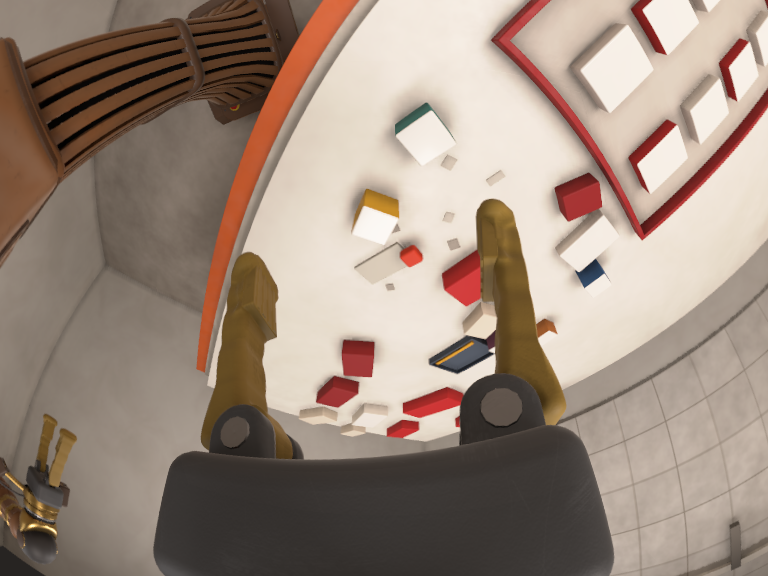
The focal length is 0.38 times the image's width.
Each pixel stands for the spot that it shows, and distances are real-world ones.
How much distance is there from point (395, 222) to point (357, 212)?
0.228 ft

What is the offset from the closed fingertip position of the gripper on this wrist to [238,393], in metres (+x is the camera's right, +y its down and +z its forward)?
(-0.035, 0.050, -0.060)

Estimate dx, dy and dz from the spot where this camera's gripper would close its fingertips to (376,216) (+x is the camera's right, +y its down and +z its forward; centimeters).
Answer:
(-0.4, -9.0, 29.8)

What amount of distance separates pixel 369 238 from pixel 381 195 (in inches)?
2.95

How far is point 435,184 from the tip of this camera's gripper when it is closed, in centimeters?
36.3

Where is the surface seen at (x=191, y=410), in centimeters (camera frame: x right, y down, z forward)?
(-144.0, 91.6, 169.9)

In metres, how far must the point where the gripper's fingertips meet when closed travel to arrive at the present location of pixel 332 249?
0.440

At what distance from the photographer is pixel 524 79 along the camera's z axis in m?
0.307

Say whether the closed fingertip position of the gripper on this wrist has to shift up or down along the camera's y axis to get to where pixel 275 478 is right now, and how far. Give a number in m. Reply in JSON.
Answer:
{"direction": "down", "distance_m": 0.052}

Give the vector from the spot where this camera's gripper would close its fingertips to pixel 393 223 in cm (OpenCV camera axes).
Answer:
(2.2, -8.1, 30.7)

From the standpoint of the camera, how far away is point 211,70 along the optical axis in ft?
1.627

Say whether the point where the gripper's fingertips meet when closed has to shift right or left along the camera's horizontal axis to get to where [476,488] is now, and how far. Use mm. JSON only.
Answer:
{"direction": "right", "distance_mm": 21}

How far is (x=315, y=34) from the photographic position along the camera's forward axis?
313 mm

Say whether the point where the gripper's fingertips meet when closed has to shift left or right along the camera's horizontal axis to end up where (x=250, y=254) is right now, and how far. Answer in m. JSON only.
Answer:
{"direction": "left", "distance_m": 0.055}

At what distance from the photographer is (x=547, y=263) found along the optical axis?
0.568 meters

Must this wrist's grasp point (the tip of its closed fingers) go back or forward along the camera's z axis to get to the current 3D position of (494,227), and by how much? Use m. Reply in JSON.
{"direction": "back", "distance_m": 0.029}

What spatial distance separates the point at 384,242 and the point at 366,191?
0.089 m

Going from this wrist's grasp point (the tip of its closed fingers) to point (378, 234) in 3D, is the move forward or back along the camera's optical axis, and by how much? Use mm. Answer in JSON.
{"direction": "forward", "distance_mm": 324}

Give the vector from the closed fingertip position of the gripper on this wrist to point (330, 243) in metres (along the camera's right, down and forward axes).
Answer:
(-0.096, -0.067, 0.415)

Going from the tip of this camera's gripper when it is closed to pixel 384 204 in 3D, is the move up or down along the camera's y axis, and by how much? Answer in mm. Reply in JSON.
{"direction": "up", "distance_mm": 113}
